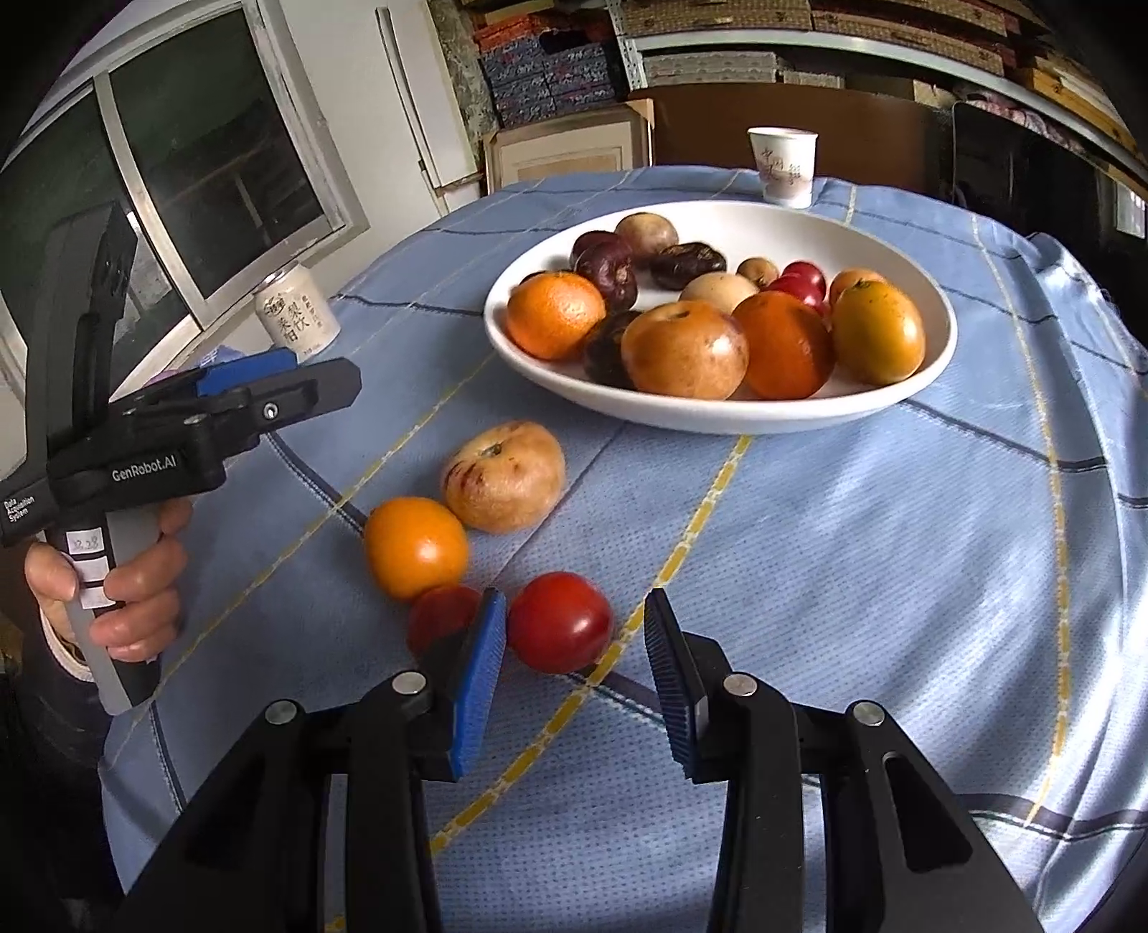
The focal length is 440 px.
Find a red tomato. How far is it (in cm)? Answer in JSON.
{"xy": [560, 621], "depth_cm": 11.4}
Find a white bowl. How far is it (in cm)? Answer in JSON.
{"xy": [933, 374], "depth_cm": 12.5}
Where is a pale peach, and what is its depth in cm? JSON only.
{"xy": [506, 474], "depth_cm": 14.8}
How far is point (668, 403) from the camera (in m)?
0.14
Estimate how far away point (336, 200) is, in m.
1.04
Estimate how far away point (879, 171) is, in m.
0.71
